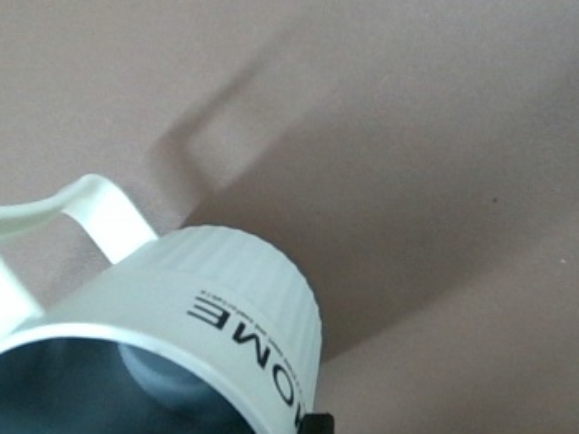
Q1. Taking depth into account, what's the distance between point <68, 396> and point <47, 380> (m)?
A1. About 0.011 meters, straight-line.

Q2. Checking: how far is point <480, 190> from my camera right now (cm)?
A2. About 21.4 centimeters from the camera.

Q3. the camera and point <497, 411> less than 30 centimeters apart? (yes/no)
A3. Yes

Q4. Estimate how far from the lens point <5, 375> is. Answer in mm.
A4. I'd say 161 millimeters.

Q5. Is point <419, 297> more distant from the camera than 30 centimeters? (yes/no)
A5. No

